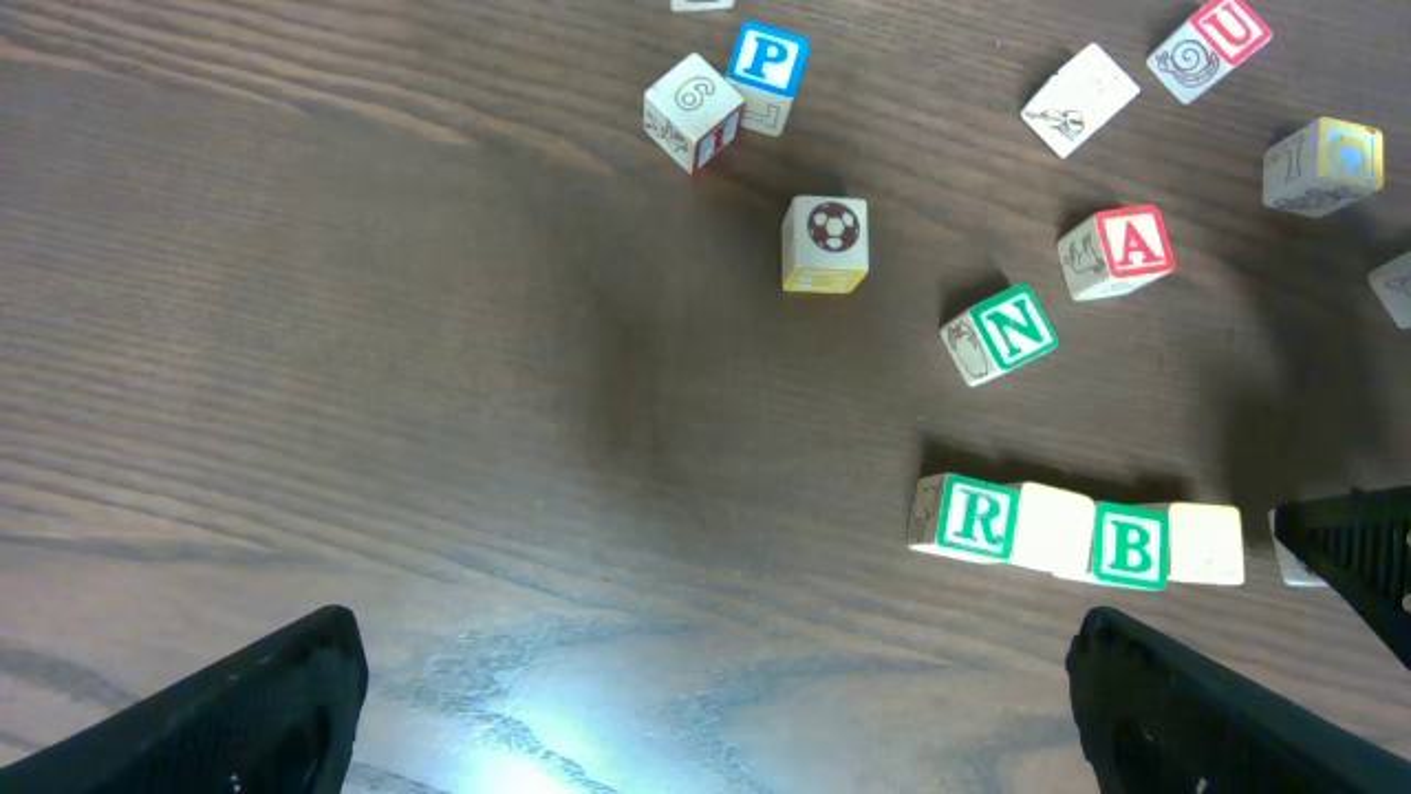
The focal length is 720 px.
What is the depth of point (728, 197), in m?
0.315
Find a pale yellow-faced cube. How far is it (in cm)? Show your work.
Pixel: (825, 221)
Endpoints: (825, 197), (825, 292)
Size in the image = 292 - 197 = 95 px
Real size ≈ 3.8 cm
Distance = focal length × real size / size in the image = 720 × 3.8 / 95 = 28.8 cm
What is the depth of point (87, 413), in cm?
27.6
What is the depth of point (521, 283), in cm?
30.0
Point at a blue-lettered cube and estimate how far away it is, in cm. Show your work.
Pixel: (772, 51)
Endpoints: (728, 67), (796, 88)
Size in the image = √((796 - 728)² + (88 - 67)²) = 71 px
Real size ≈ 2.9 cm
Distance = focal length × real size / size in the image = 720 × 2.9 / 71 = 29.4 cm
